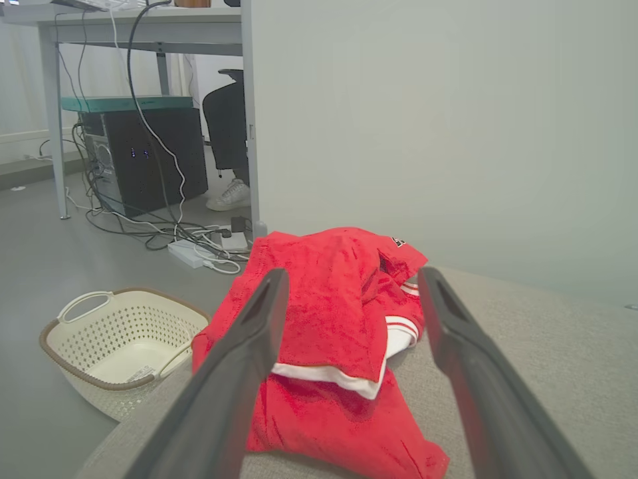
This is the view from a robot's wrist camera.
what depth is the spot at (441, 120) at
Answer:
Around 680 mm
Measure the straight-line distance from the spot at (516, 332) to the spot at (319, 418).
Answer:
Around 256 mm
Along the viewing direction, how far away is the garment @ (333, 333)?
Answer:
Around 225 mm
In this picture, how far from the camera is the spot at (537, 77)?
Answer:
Around 576 mm
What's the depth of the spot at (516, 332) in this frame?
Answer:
Around 339 mm
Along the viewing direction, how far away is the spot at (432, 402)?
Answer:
Around 261 mm
